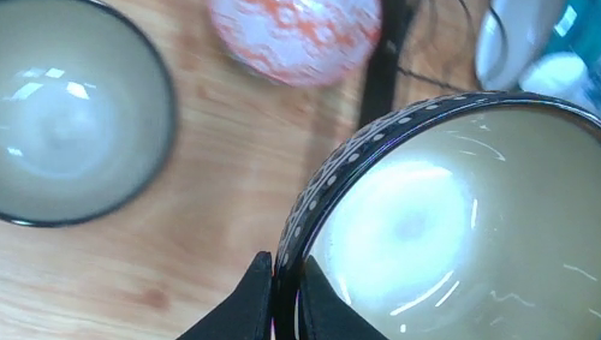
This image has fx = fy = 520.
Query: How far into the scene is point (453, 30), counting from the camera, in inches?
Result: approx. 17.7 inches
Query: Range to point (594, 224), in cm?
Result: approx. 16.3 centimetres
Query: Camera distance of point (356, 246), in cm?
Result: approx. 17.7 centimetres
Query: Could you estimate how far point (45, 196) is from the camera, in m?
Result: approx. 0.280 metres
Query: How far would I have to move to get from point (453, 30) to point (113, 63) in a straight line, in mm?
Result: approx. 287 millimetres
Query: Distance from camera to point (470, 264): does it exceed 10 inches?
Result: no
